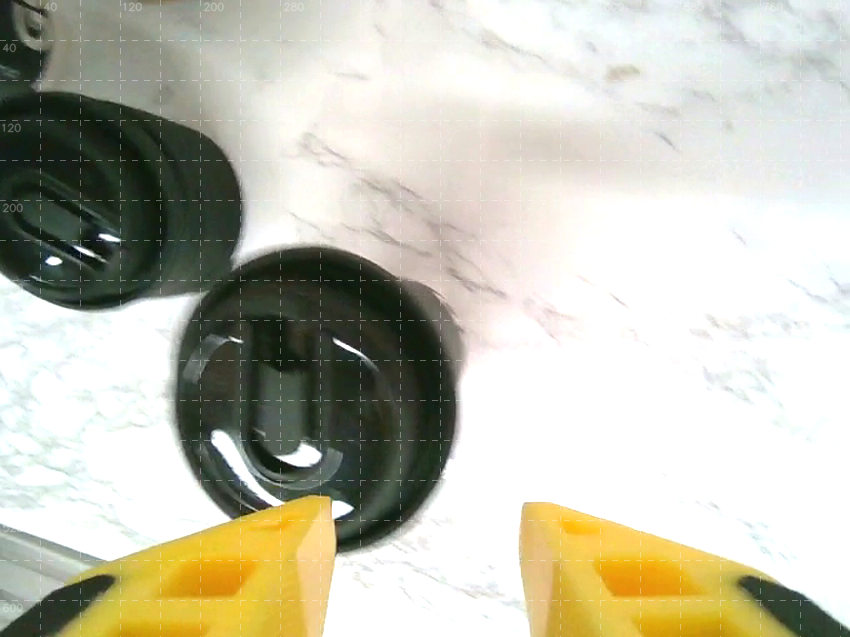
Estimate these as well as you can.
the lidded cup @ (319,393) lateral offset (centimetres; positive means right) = -2.8
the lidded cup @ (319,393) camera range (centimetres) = 13.4
